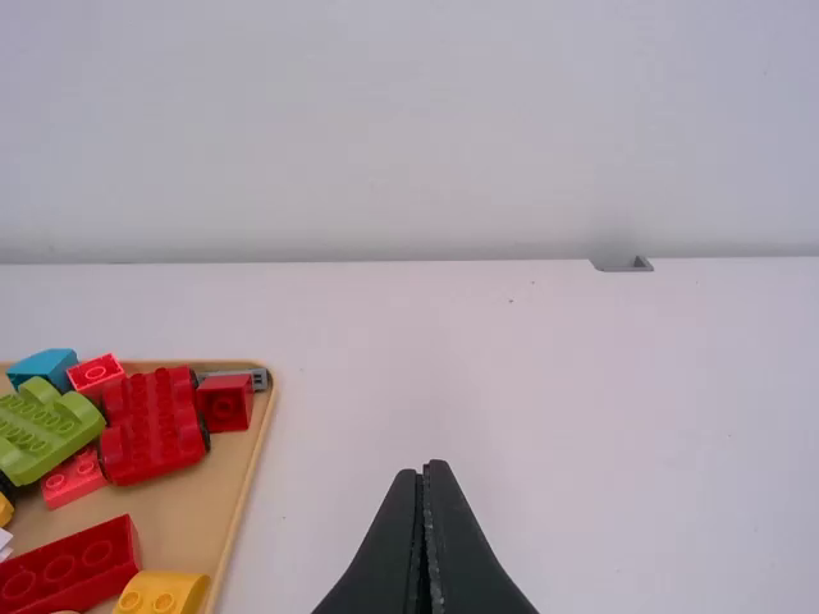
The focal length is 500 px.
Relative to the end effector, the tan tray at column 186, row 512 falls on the left.
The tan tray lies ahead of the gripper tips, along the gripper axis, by 14.3 centimetres.
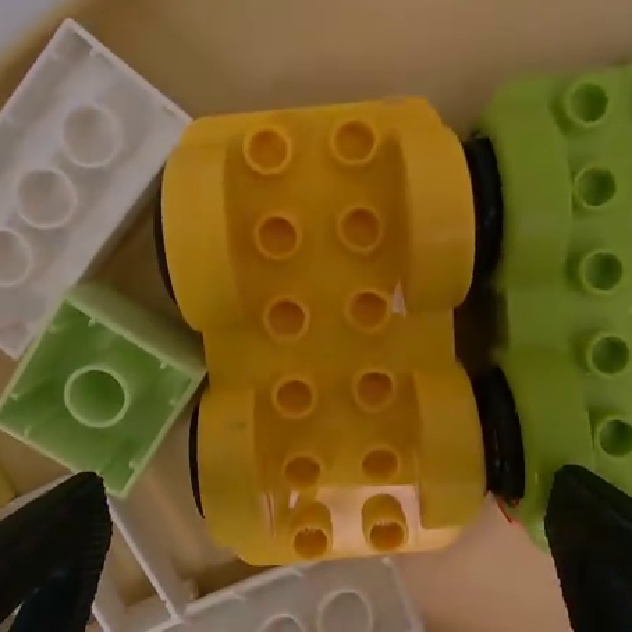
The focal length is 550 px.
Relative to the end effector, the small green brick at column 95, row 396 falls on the left.
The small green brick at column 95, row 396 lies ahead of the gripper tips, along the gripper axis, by 2.4 centimetres.
